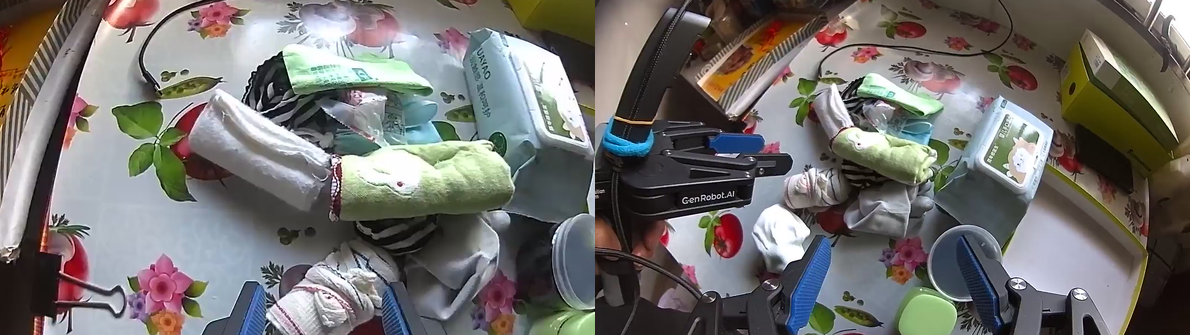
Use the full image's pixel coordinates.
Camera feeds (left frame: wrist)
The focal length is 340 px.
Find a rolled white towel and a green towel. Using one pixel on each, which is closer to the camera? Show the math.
Rolled white towel: at (257, 149), depth ≈ 21.7 cm
Green towel: at (423, 180), depth ≈ 18.6 cm
Comparison: 18.6 < 21.7
Closer: green towel
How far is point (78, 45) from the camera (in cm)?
27.2
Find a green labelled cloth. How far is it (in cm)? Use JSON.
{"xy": [351, 72], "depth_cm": 22.1}
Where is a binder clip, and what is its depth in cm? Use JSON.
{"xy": [86, 299], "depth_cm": 19.8}
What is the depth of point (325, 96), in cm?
22.3
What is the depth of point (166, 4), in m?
0.28
